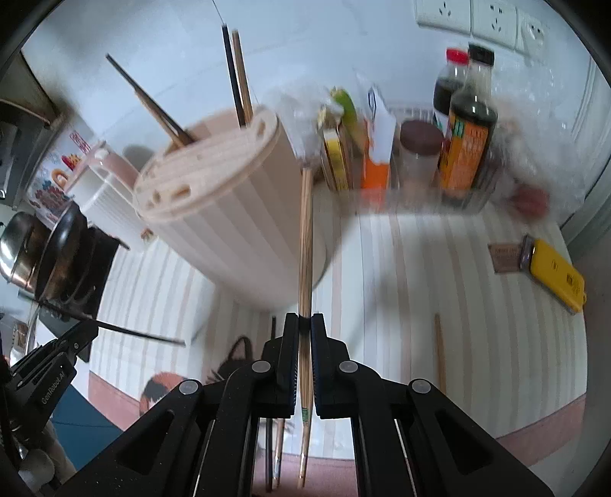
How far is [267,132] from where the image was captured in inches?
6.87

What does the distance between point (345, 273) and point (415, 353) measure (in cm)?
16.3

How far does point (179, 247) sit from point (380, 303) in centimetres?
27.4

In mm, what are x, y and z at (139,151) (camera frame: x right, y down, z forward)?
(-433, -284, 455)

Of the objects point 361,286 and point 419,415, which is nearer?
point 419,415

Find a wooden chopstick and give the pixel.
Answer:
(306,245)

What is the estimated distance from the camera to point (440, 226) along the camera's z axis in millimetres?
355

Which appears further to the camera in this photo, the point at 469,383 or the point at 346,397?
the point at 469,383

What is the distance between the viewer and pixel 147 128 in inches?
15.62

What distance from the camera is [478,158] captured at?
0.250m

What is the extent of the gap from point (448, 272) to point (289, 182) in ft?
0.917

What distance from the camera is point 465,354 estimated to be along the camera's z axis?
0.259 meters

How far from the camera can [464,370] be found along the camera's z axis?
0.817 feet

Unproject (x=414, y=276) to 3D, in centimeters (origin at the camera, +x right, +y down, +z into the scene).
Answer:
(16.9, 2.5, 33.3)

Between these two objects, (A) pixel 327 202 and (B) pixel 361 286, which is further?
(A) pixel 327 202

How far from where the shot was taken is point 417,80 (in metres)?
0.295

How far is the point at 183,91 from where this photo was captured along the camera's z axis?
332mm

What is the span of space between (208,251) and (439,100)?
40.0cm
